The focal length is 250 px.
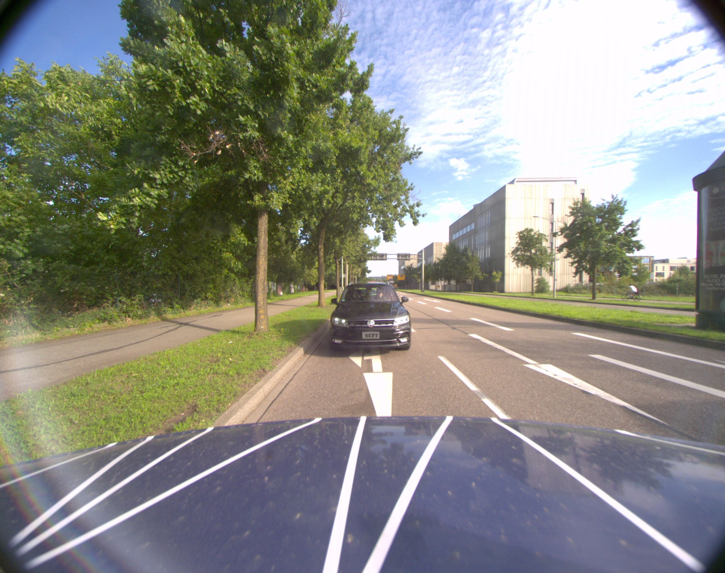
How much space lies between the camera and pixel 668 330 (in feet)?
25.2

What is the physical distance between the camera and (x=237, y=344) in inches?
266

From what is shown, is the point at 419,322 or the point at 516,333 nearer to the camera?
the point at 516,333

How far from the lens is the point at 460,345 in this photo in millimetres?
6966

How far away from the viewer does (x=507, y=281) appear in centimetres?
5507

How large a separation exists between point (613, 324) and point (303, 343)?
32.5ft

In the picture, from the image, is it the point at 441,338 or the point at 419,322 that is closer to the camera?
the point at 441,338

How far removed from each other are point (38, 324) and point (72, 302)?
1.04m

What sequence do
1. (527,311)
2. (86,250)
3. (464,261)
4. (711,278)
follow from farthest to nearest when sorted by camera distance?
1. (464,261)
2. (527,311)
3. (86,250)
4. (711,278)

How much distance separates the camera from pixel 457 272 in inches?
2477

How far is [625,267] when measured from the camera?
23.1m

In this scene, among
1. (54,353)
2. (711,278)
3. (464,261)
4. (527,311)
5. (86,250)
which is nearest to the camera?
(54,353)

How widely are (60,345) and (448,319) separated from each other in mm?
12814

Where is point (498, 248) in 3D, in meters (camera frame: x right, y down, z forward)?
(30.83, -9.36, 58.13)

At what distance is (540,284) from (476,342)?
2116 inches

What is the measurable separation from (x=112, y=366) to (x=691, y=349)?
41.1 feet

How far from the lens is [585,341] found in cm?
707

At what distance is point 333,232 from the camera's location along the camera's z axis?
1855 cm

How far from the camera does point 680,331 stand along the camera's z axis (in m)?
7.39

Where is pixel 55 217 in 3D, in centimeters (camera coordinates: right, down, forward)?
(-1006, -233, 829)

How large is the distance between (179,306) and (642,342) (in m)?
15.9

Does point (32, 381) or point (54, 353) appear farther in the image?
point (54, 353)

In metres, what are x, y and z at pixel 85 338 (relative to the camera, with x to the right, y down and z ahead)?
(-7.54, 1.34, 6.89)
